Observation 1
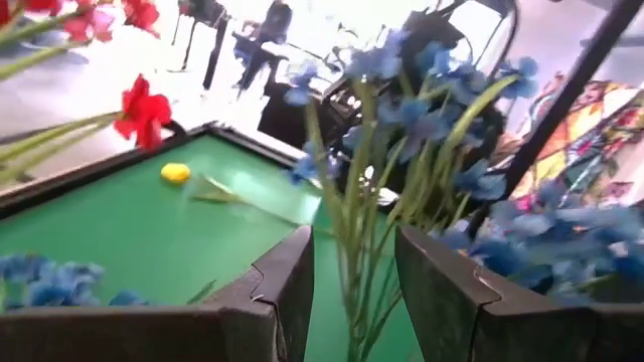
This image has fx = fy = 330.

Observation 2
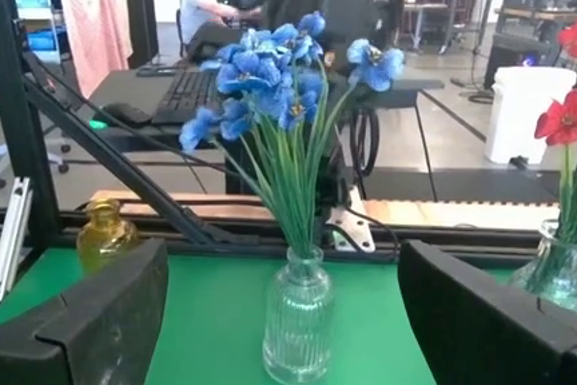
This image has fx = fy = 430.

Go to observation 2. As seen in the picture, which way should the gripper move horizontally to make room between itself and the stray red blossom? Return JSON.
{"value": "left"}
